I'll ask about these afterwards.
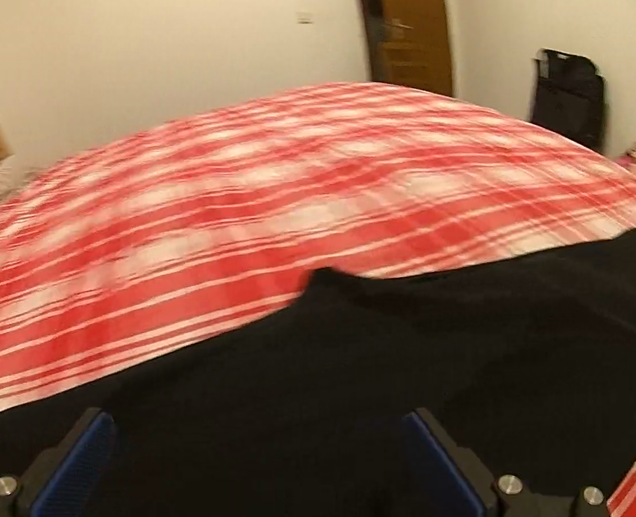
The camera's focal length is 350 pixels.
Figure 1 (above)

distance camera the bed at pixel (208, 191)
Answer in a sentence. I'd say 462 mm.
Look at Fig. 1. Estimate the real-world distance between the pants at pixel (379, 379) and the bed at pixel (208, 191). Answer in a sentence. I'd say 375 mm.
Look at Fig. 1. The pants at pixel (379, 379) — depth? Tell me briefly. Roughly 177 mm from the viewpoint.
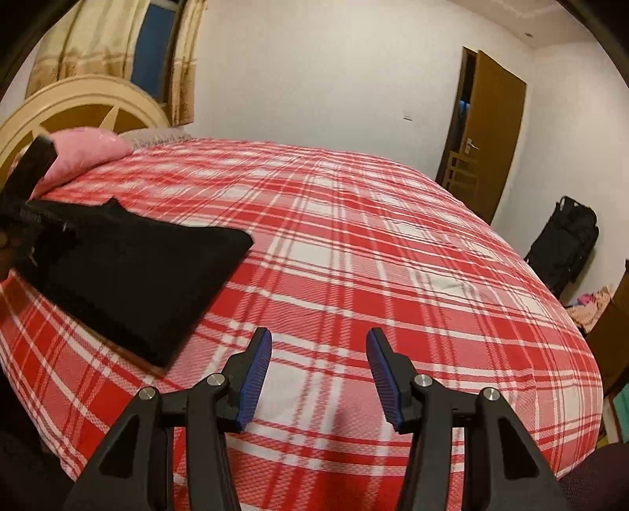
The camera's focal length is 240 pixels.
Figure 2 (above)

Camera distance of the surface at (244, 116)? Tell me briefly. Roughly 1929 mm from the viewpoint.
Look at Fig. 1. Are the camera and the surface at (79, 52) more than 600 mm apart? yes
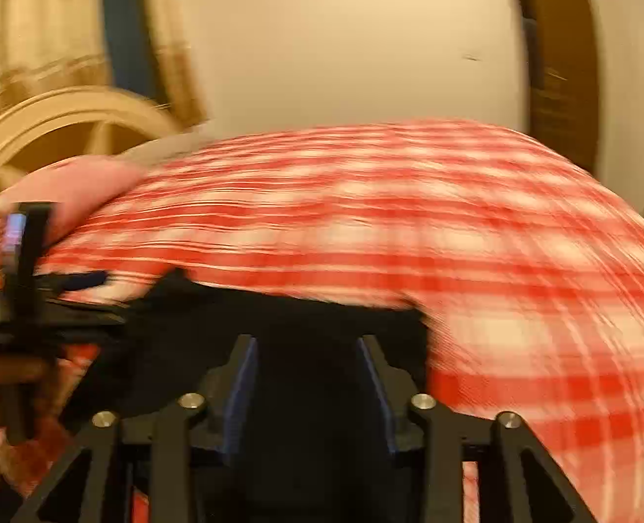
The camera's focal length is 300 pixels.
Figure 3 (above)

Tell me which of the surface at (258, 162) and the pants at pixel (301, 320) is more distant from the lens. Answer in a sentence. That would be the surface at (258, 162).
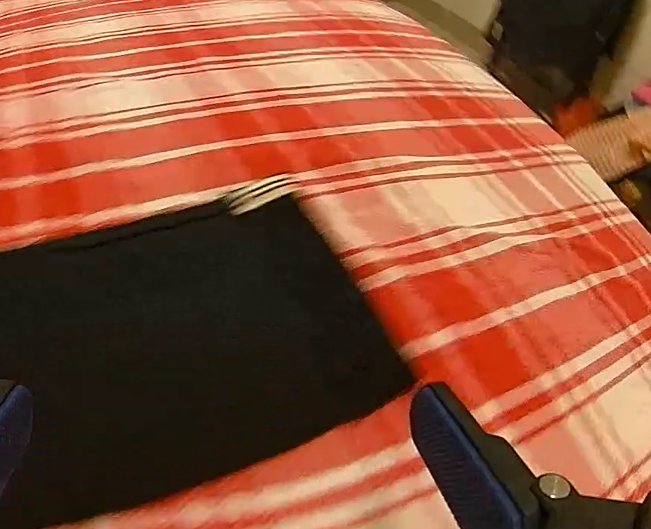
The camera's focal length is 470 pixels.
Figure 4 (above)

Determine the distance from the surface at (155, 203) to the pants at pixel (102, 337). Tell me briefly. roughly 89 mm
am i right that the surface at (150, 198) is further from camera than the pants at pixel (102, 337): yes
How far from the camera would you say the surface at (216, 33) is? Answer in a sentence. The camera is 401 mm from the surface at (216, 33).
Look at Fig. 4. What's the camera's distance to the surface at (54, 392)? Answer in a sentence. It's about 165 mm away.
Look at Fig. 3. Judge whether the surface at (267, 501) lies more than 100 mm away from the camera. yes
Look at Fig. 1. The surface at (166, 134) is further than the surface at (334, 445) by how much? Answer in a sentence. It's 791 mm deeper.
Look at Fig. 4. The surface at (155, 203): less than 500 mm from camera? yes
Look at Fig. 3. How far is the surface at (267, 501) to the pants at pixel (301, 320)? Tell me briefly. Approximately 154 mm.
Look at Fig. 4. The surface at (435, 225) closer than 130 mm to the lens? no
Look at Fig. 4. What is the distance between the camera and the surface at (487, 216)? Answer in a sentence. It's roughly 278 mm from the lens.
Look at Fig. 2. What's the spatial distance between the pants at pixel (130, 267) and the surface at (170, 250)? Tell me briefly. Around 49 mm.
